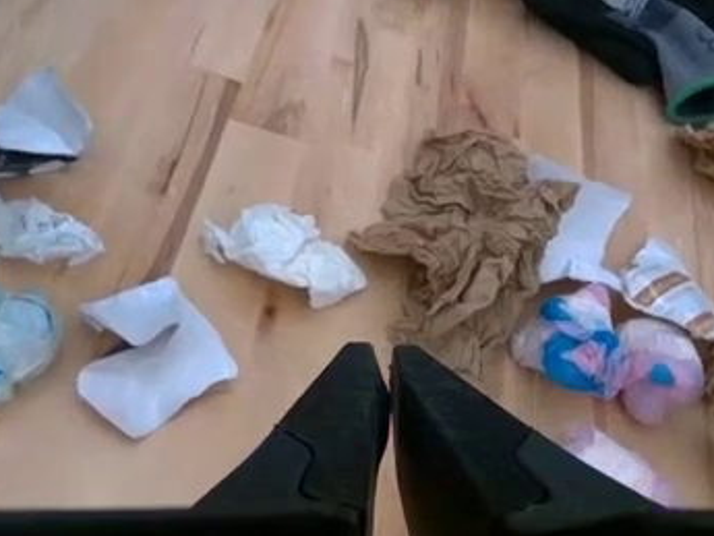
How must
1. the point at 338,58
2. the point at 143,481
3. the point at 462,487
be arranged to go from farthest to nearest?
1. the point at 338,58
2. the point at 143,481
3. the point at 462,487

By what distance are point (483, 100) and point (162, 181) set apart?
0.23m

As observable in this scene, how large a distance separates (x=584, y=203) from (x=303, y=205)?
160mm

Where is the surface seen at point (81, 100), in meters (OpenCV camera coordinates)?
(-0.149, -0.091, 0.355)

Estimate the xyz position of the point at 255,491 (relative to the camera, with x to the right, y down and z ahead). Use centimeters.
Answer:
(-0.9, 2.1, 6.1)

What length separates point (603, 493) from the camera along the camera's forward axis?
6.2cm

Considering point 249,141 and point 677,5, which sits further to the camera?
point 677,5

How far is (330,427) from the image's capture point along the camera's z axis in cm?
7.6

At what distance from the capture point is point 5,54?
356 millimetres

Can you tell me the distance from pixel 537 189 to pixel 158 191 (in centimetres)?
19.7

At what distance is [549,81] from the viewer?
48.4cm

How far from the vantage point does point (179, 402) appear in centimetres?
28.1

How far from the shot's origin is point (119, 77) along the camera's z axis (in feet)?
1.22

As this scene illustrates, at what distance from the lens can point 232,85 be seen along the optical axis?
15.51 inches

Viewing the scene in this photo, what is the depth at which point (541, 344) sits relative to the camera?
331 millimetres

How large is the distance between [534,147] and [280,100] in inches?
6.64

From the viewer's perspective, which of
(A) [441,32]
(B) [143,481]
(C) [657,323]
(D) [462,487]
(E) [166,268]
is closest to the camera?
(D) [462,487]

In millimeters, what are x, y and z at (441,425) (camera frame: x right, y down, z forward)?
(10, 18, 77)

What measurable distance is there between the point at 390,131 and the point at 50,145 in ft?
0.64

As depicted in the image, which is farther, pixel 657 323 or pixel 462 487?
pixel 657 323

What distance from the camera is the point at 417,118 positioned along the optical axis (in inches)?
16.71

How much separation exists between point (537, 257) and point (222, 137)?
182mm

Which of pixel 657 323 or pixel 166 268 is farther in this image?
pixel 657 323
